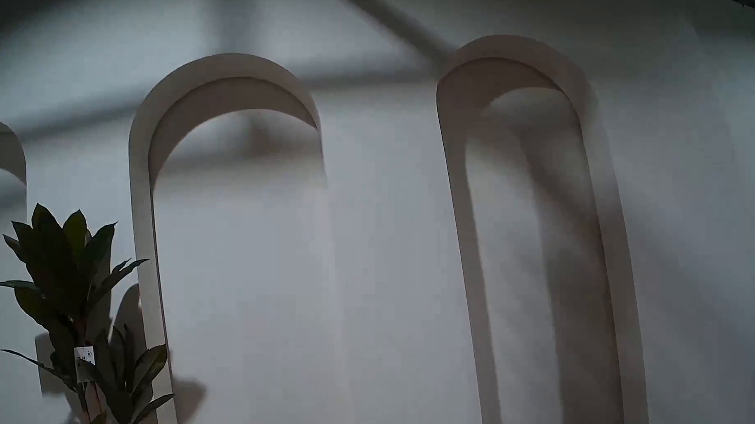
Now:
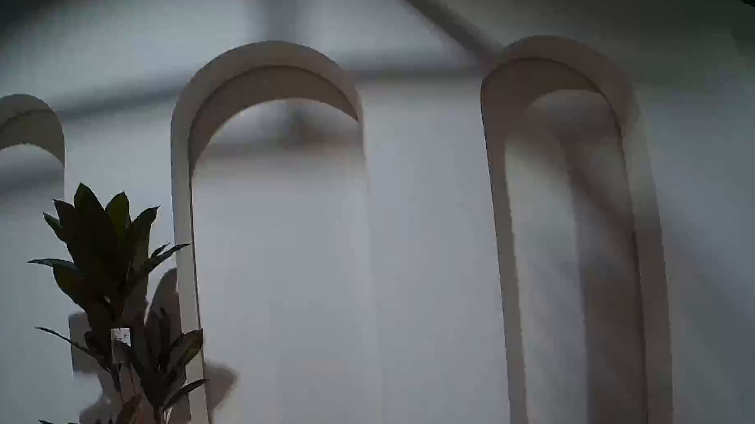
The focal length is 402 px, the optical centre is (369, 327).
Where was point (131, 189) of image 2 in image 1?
[89, 207]
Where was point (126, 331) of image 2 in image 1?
[90, 349]
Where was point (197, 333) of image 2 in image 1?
[162, 347]
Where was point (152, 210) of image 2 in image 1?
[110, 227]
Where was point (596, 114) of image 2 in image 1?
[555, 111]
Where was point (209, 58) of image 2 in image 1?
[164, 73]
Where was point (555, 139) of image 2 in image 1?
[515, 138]
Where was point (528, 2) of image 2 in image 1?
[482, 2]
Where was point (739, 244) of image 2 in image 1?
[706, 232]
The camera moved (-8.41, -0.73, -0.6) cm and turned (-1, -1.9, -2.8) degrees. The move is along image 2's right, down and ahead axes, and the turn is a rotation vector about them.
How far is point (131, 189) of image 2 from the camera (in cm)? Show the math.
In image 1: (89, 207)
Lens distortion: too large to triangulate
Depth by eye ≈ 153.0 cm
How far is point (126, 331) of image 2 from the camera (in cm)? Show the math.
In image 1: (90, 349)
Lens distortion: too large to triangulate
Depth by eye ≈ 140.3 cm
